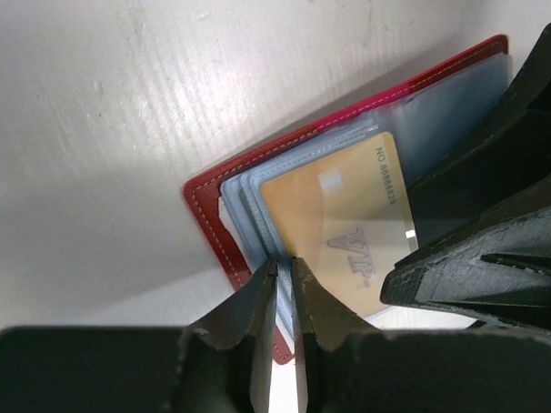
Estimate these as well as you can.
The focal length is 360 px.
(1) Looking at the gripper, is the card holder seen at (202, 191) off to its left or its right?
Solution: Left.
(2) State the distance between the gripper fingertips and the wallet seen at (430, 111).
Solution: Approximately 89 mm.
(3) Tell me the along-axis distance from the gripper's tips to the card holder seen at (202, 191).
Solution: Approximately 13 mm.
